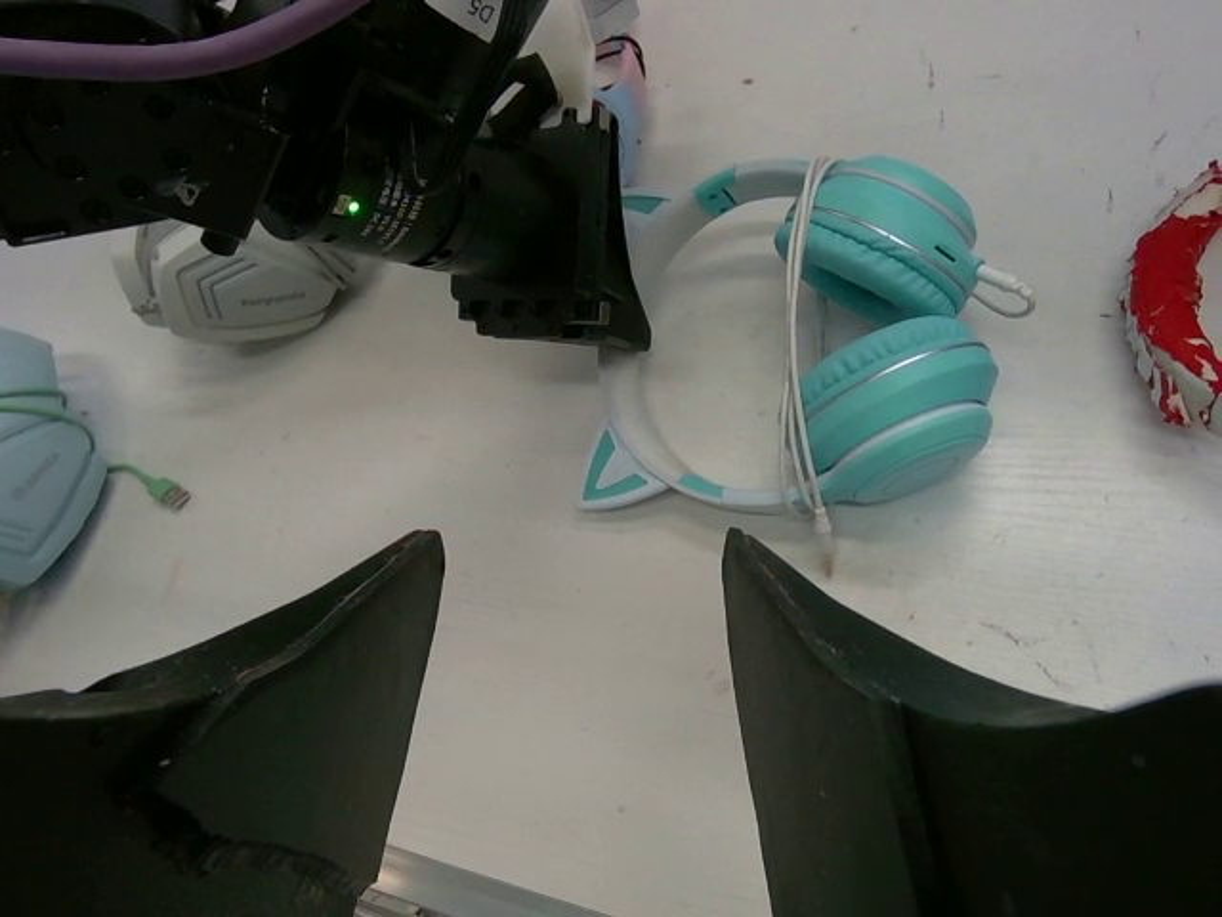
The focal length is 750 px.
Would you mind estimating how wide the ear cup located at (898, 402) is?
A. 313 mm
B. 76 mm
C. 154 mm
B.
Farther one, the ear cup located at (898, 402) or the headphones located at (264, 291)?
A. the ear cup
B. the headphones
B.
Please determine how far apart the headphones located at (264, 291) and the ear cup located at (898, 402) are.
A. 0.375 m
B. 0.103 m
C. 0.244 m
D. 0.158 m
A.
